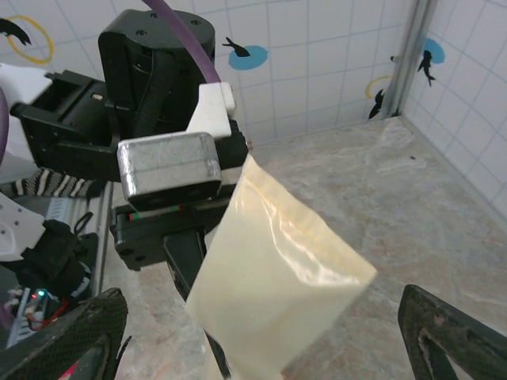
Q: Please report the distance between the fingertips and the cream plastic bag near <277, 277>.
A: 14 millimeters
